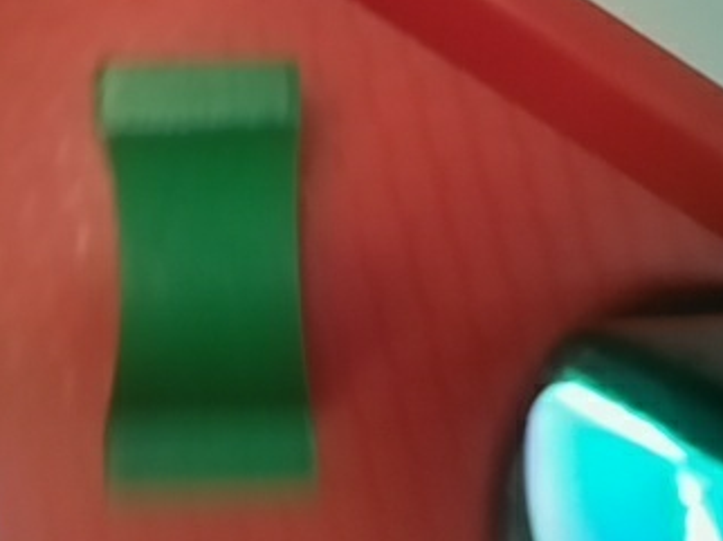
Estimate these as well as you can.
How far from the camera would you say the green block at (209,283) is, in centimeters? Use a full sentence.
The distance between the lens and the green block at (209,283) is 12.7 cm.
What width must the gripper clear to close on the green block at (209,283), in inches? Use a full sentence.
Width-wise, the green block at (209,283) comes in at 1.2 in.
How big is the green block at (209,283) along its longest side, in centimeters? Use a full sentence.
End to end, the green block at (209,283) spans about 7.3 cm.
